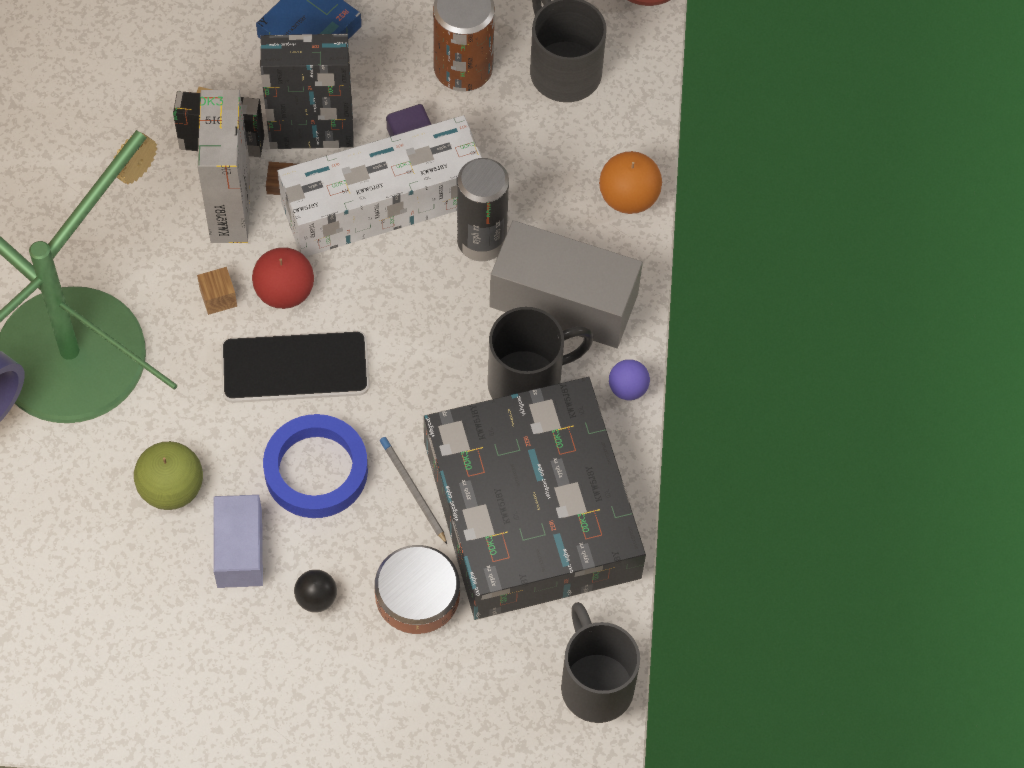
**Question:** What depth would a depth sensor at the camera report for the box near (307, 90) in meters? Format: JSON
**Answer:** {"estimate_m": 2.66}

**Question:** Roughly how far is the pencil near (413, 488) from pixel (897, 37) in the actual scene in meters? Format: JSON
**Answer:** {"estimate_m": 1.59}

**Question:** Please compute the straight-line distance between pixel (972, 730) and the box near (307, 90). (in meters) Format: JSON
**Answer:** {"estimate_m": 1.34}

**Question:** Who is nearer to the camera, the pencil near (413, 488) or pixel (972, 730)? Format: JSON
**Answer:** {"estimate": "pencil near (413, 488)"}

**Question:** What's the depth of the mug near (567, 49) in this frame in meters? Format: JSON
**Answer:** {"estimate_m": 2.83}

